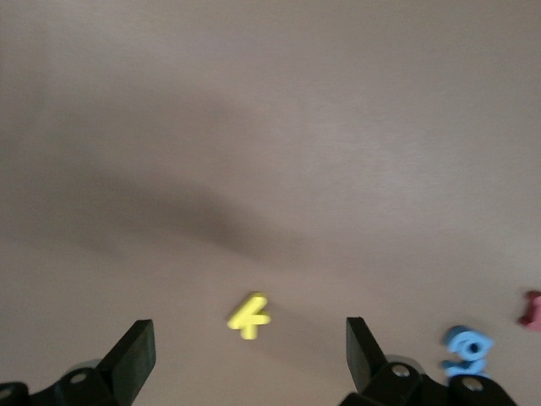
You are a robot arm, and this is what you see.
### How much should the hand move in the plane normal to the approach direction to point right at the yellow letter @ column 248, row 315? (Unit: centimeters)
left: 0.6 centimeters / down: 3.5 centimeters

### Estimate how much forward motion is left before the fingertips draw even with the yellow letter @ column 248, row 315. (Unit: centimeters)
8.2 centimeters

